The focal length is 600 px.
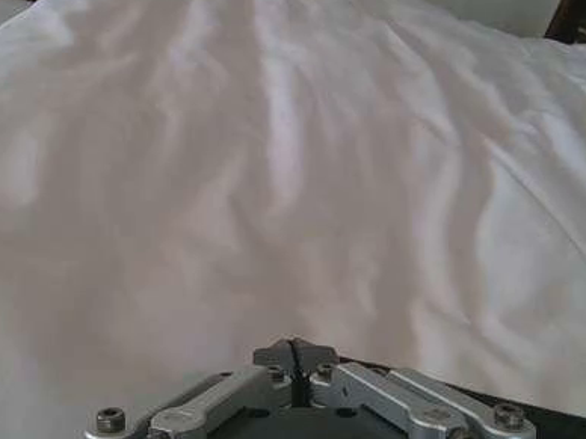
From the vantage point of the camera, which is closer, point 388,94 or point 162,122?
point 162,122

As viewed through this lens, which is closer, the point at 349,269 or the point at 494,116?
the point at 349,269

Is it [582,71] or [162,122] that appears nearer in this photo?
[162,122]

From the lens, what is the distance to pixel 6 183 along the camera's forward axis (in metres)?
0.29

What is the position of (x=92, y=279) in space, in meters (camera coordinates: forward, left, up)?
(0.264, 0.090, -0.027)

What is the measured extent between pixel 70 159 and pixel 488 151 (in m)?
0.39

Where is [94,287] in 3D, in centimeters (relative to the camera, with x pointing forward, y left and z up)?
(26.1, 8.8, -3.0)

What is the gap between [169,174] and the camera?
0.38 m

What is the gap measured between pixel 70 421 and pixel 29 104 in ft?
0.78

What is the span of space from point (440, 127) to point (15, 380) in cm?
47.5

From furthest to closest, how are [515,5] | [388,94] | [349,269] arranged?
1. [515,5]
2. [388,94]
3. [349,269]

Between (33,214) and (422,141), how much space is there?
1.198ft

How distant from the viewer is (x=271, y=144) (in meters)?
0.46

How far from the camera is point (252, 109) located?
51.3 centimetres

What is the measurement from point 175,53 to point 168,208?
28.6cm

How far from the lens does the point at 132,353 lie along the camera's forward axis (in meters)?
0.24

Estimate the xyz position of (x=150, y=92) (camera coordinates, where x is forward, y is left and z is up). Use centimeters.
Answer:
(46.7, 11.3, 10.1)

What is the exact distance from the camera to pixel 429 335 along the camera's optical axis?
322 mm

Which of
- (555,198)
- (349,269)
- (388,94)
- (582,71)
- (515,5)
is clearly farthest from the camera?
(515,5)

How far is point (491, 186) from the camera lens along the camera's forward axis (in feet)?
1.65

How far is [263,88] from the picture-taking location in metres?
0.57

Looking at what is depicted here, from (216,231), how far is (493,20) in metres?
3.49

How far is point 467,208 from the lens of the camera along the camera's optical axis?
0.46 meters
